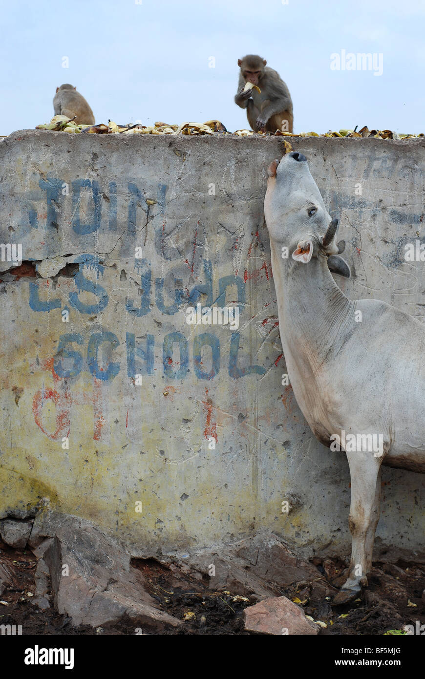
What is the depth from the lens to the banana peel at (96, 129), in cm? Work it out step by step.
Edges: (80, 130), (109, 130)
Actual size across the line of sight ~ 20.5 cm
Size in pixels = 109 - 80 = 29 px
Focal length ~ 640 px
Distance = focal length * actual size / size in pixels = 640 * 20.5 / 29 = 452.4 cm
